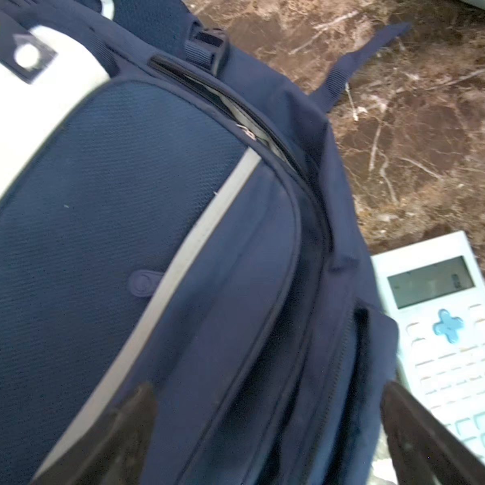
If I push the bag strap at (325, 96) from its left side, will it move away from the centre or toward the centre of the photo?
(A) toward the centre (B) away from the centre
(B) away from the centre
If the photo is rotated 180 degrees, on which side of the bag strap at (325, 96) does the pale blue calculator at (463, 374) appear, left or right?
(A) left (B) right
(A) left
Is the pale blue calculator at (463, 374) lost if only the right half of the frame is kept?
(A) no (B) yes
(A) no
